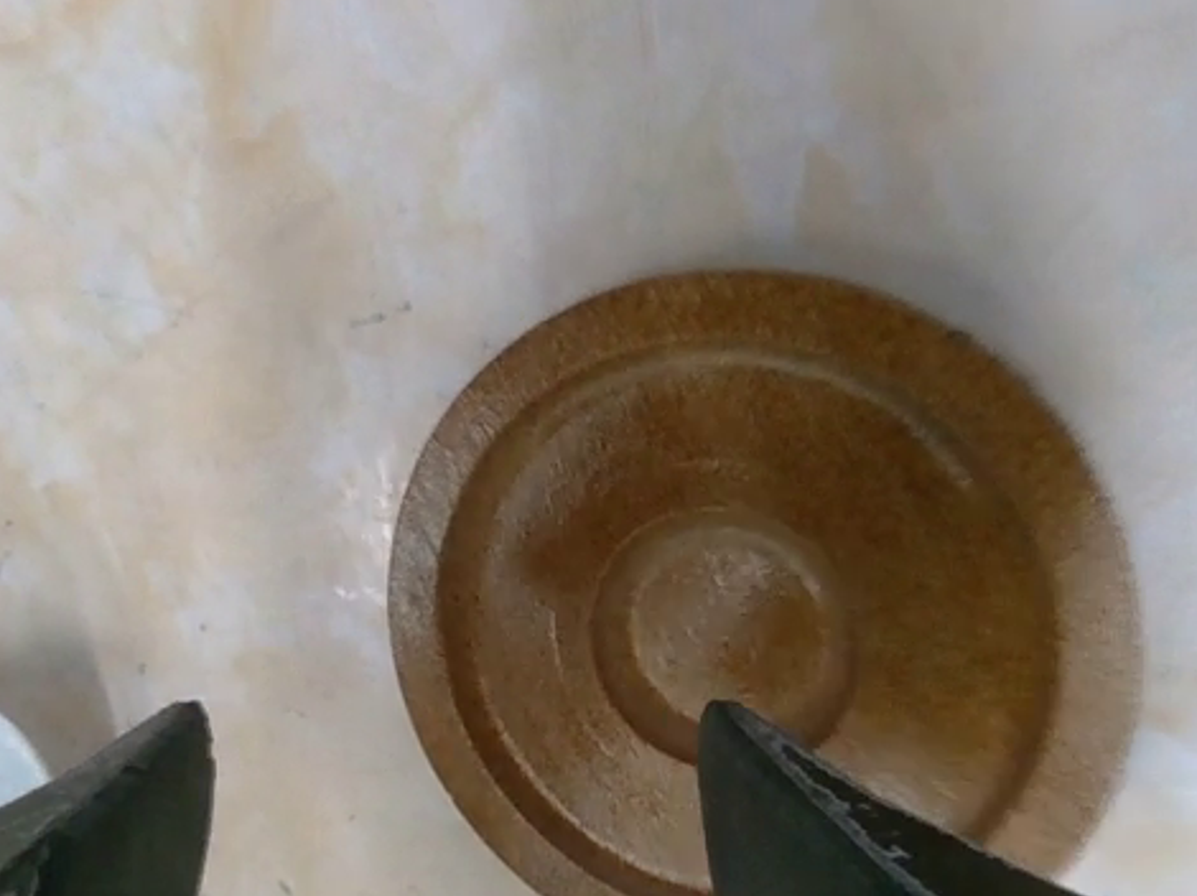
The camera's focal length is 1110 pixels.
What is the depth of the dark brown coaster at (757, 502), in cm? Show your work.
True size ≈ 11.0 cm
Edges: (411, 710), (1103, 498)
Apparent size = √((1103 − 411)² + (710 − 498)²) = 724 px
Depth = focal length × true size / apparent size = 1110 × 11.0 / 724 = 16.9 cm
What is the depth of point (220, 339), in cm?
19.9
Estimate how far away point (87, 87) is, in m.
0.197
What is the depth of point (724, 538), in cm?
16.5
